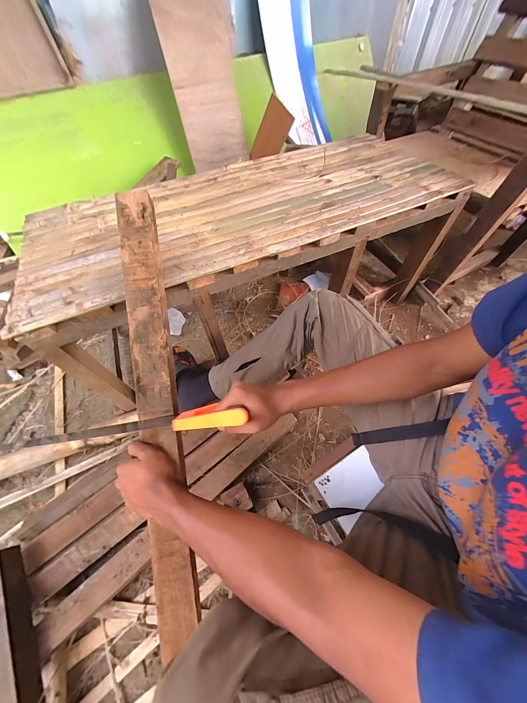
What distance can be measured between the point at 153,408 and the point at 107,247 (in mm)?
399

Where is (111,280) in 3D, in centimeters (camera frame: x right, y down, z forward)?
(-30.3, -14.3, 48.5)

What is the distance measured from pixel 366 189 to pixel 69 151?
54.36 inches

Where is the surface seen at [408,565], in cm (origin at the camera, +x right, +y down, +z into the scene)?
(17.6, 25.9, 29.4)

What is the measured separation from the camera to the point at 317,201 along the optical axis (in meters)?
0.629

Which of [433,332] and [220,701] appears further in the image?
[433,332]

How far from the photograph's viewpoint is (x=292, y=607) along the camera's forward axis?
8.29 inches

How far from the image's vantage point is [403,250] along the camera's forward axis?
1.045 meters

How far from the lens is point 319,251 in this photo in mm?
583

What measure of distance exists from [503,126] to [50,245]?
5.248 ft

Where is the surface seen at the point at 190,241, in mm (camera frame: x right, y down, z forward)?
(-168, -251, 554)

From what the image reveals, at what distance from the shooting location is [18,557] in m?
0.525

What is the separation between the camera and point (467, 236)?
744mm

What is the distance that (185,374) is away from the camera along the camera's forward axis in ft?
2.220

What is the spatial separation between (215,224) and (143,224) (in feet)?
0.649

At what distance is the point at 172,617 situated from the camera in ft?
1.233

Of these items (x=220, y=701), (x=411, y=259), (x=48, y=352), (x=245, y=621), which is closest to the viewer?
(x=220, y=701)

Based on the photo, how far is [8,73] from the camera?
39.28 inches

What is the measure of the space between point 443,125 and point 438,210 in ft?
2.306

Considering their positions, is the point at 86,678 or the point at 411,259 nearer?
the point at 86,678

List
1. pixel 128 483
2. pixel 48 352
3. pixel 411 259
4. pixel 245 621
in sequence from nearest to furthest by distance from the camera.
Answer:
pixel 245 621
pixel 128 483
pixel 48 352
pixel 411 259

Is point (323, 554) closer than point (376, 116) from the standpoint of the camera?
Yes

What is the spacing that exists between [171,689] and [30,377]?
3.520ft
